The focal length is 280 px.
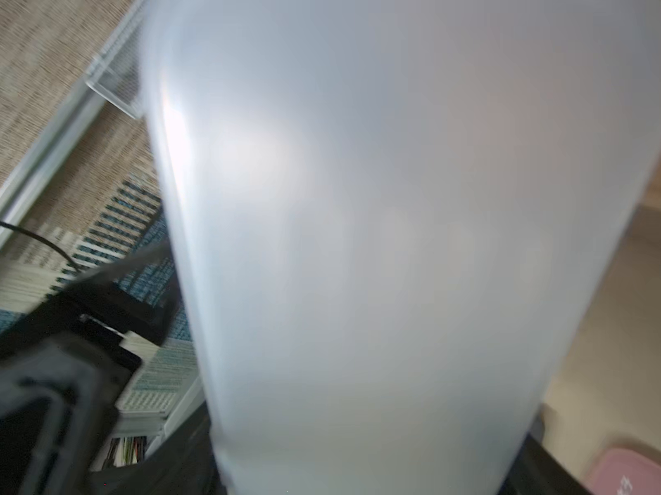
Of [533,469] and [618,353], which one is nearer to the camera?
[533,469]

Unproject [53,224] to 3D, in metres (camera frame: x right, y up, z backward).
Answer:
(-0.409, 0.032, -0.444)

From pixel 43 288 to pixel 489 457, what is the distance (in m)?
0.633

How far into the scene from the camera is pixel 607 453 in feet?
0.793

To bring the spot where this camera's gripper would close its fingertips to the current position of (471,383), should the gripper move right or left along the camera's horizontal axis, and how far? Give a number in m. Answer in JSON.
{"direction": "right", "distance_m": 0.026}

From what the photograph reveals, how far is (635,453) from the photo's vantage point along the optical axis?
23.3 centimetres

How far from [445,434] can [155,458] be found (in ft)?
0.215

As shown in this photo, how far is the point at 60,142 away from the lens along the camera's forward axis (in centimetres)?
38.9

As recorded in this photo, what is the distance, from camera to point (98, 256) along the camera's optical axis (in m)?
0.492

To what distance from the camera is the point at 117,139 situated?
17.32 inches

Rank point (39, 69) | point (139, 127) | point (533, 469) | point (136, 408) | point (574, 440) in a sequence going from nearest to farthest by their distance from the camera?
1. point (533, 469)
2. point (574, 440)
3. point (39, 69)
4. point (139, 127)
5. point (136, 408)

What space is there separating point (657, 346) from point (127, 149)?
69.8 cm

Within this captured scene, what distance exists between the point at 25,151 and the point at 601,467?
730mm

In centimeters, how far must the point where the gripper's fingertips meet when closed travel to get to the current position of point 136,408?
75.3

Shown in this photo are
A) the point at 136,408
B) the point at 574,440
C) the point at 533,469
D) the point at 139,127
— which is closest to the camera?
the point at 533,469

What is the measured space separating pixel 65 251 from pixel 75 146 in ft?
0.510

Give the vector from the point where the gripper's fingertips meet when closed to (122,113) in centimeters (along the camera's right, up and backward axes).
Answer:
(-31.1, 23.4, -33.5)

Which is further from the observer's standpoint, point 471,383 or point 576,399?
point 576,399

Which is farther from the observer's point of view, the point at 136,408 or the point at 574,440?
the point at 136,408

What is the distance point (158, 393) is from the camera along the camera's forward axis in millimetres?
665

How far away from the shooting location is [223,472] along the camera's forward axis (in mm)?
72

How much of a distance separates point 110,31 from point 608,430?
714 millimetres

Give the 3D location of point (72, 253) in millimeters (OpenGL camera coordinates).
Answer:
(-407, -9, -472)

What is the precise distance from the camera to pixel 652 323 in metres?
0.252

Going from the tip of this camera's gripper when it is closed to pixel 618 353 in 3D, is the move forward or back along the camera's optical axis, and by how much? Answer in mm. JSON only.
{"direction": "forward", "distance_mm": 165}

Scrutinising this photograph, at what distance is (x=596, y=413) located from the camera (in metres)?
0.256

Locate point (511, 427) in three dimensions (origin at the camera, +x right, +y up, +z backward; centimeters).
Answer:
(4.5, -4.2, -6.6)
